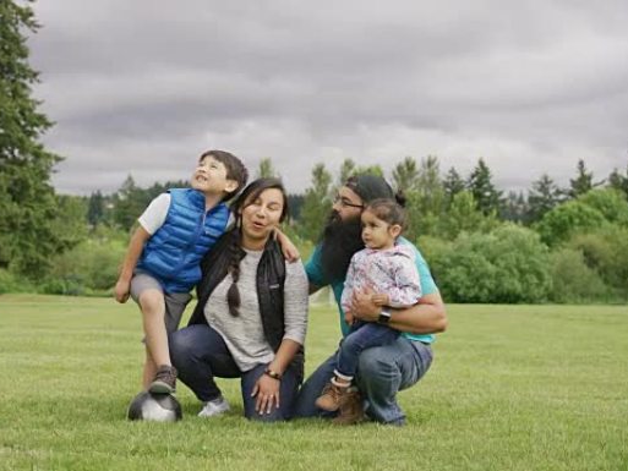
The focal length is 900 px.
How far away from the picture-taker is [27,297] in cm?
4583

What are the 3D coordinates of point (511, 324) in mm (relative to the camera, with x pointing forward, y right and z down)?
(28326, 6185, 2805)

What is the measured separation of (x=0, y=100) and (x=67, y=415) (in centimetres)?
4028

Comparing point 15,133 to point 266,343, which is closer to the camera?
point 266,343

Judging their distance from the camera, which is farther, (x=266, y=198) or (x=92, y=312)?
(x=92, y=312)

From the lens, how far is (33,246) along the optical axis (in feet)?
148

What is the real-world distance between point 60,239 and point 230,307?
41832 mm

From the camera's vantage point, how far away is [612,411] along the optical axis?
7505 millimetres

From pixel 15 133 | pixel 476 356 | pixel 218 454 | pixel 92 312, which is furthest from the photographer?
pixel 15 133

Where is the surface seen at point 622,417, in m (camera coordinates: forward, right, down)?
(6.98, 2.38, 1.41)

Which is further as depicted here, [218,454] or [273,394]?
[273,394]

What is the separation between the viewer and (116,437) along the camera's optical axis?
555 centimetres

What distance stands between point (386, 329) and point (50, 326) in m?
17.9

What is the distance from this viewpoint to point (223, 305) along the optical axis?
6655 millimetres

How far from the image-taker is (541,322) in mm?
30331

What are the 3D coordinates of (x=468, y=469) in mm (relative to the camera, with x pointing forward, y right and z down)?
(4684, 801, 1214)

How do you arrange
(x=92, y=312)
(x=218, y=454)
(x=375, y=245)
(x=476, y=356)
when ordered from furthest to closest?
(x=92, y=312) → (x=476, y=356) → (x=375, y=245) → (x=218, y=454)

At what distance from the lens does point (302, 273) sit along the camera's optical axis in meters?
6.68

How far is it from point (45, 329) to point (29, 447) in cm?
1601

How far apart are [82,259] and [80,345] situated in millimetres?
50110

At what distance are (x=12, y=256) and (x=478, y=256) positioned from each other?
121ft

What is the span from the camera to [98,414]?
6.80m

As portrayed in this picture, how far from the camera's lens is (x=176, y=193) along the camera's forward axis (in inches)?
257
